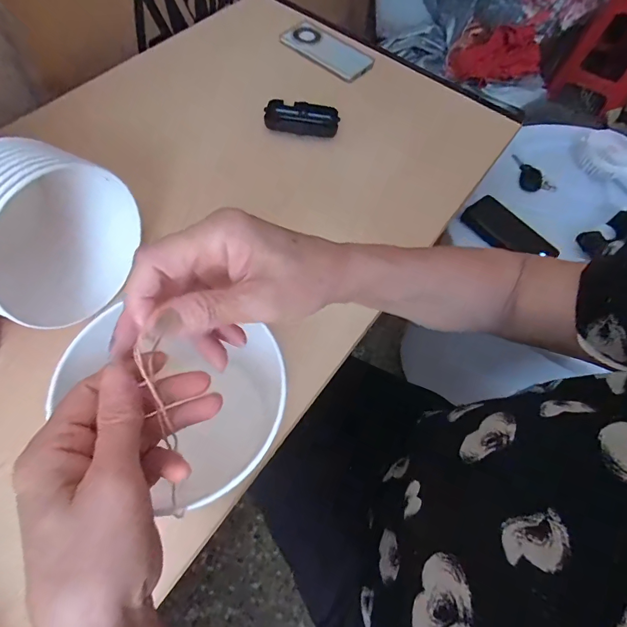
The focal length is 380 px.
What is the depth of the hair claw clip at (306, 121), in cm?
60.0
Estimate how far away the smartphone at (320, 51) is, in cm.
68.8
